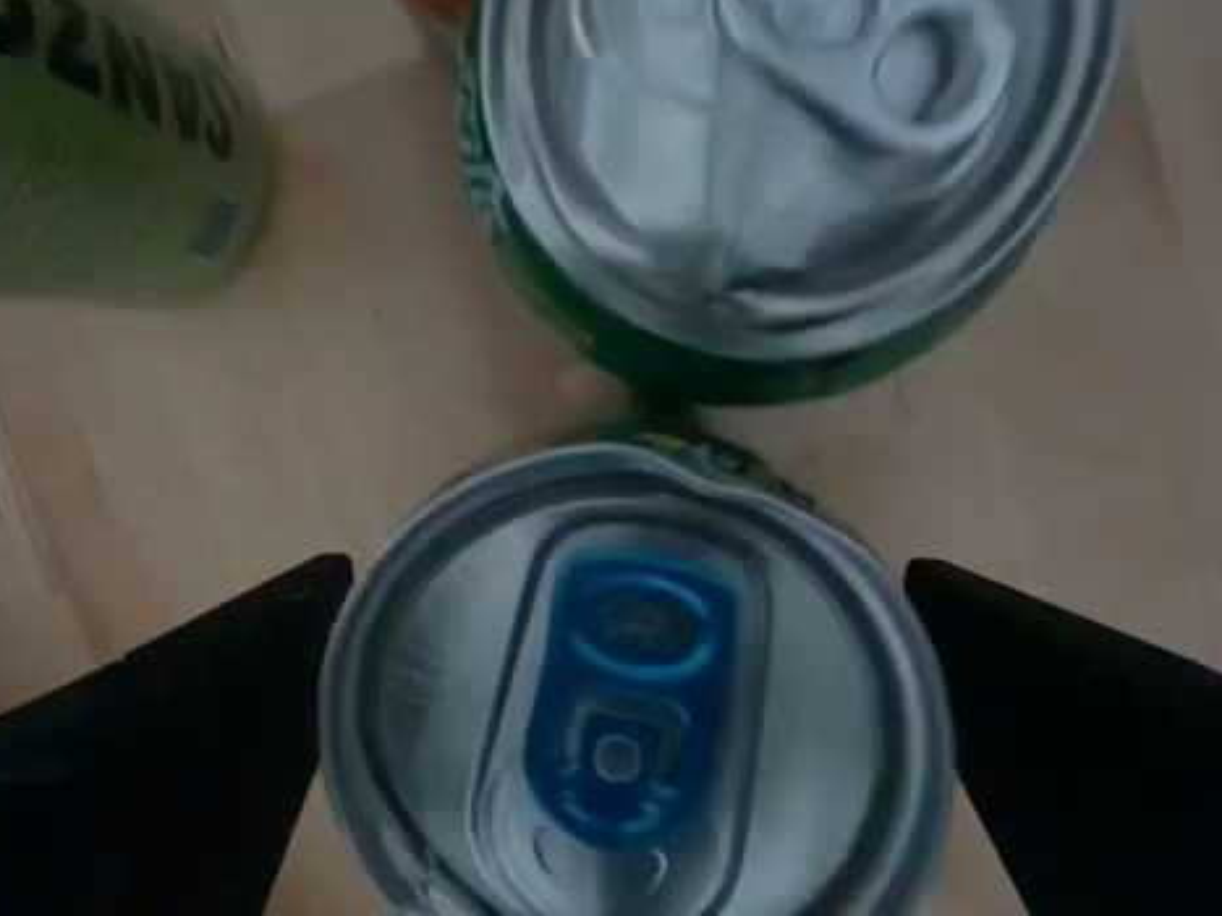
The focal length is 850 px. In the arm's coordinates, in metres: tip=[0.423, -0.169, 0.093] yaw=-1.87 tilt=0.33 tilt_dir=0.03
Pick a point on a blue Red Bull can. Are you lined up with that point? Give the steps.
Blue Red Bull can: at (621, 721)
Spot straight below the gripper: (639, 600)
Gap right in the image ≈ -0.001 m
Gap up in the image ≈ -0.001 m
Image right, in the arm's axes = (cos(yaw), sin(yaw)) = (cos(-1.87), sin(-1.87)) = (-0.295, -0.956)
Image up, in the arm's axes = (-sin(yaw), cos(yaw)) = (0.956, -0.295)
Move = gap right × image right + gap up × image up = -0.001 × (-0.295, -0.956) + (-0.001) × (0.956, -0.295) = (-0.001, 0.001) m
New position = tip + move = (0.423, -0.169) + (-0.001, 0.001) = (0.422, -0.168) m
Length of the move = √((-0.001)² + 0.001²) = 0.001 m
Lined up (within 0.02 m)? 0.001 < 0.02, so yes
